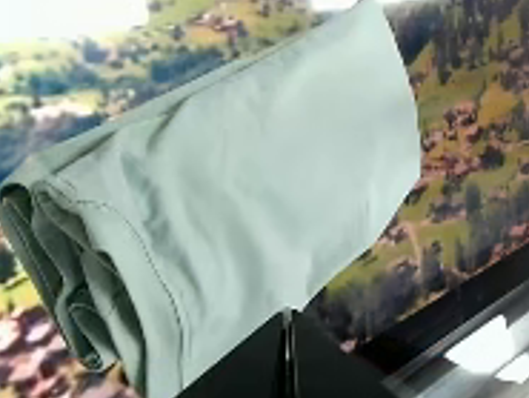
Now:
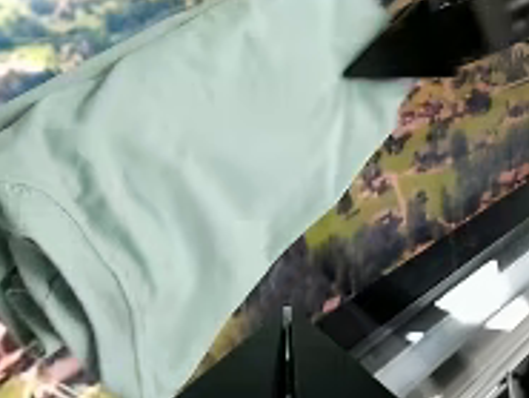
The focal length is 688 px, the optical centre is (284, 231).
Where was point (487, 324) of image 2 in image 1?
[498, 375]
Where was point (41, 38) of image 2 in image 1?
[92, 84]
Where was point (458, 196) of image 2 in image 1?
[471, 247]
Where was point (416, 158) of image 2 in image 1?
[431, 210]
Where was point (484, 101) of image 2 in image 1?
[497, 157]
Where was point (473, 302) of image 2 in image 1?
[485, 351]
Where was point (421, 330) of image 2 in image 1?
[432, 379]
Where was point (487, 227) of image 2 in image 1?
[499, 279]
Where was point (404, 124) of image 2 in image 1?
[422, 176]
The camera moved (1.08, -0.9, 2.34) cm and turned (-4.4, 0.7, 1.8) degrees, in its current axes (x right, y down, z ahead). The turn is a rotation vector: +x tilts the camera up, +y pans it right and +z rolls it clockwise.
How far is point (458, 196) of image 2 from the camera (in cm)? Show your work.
Match in image 1: (471, 247)
Lens distortion: small
Without the rotation = (471, 247) rotated by (4.4, -0.7, -1.8) degrees = (462, 188)
Shift in y = 188 - 196 = -8 px, too small to triangulate
Depth ≈ 70.0 cm
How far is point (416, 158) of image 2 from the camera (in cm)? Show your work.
Match in image 1: (431, 210)
Lens distortion: small
Without the rotation = (431, 210) rotated by (4.4, -0.7, -1.8) degrees = (421, 153)
Shift in x = 421 - 416 = 5 px, too small to triangulate
Depth ≈ 64.5 cm
